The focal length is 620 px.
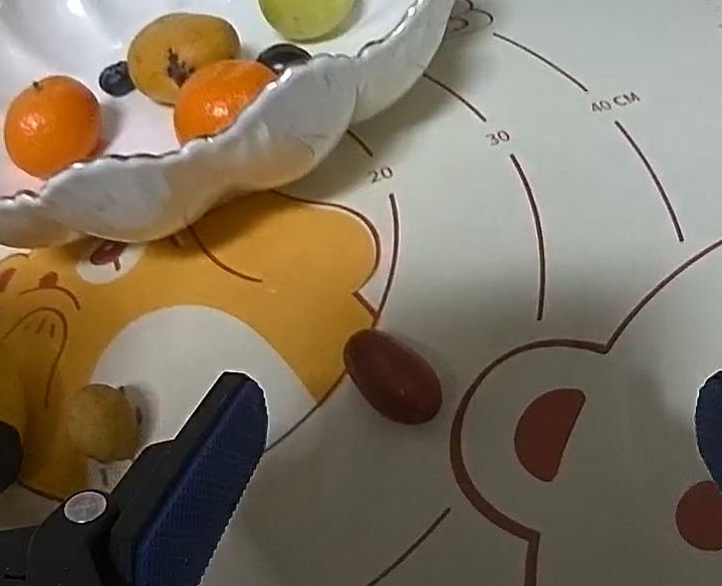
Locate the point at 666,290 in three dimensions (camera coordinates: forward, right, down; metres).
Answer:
(0.179, 0.096, 0.001)

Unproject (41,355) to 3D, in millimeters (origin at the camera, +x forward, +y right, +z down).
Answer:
(209, -120, 26)

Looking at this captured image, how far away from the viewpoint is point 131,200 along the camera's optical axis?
0.550ft

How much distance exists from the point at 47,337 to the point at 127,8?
0.728 ft

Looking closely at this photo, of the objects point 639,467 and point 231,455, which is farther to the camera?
point 639,467

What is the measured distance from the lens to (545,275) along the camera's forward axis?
19.2cm

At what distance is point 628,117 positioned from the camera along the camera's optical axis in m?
0.231

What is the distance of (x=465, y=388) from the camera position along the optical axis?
0.570 ft

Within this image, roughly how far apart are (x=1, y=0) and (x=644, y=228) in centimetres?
36.0

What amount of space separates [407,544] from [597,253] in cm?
11.2

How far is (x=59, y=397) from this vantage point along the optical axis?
196mm

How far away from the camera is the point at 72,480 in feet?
0.578

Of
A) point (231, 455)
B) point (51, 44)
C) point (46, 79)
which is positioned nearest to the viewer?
point (231, 455)

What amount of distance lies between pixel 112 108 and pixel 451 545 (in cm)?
25.1

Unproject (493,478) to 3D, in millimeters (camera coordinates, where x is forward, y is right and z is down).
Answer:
(156, 33, 50)

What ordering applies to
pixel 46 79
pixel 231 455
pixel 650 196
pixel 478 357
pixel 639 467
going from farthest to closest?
pixel 46 79
pixel 650 196
pixel 478 357
pixel 639 467
pixel 231 455

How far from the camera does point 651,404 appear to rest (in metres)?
0.158

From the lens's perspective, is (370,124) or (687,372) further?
(370,124)

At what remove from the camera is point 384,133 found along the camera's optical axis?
24.8 centimetres

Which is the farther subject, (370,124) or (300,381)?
(370,124)

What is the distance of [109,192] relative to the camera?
160 mm

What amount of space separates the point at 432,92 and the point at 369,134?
0.038m

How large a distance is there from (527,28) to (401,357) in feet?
0.671
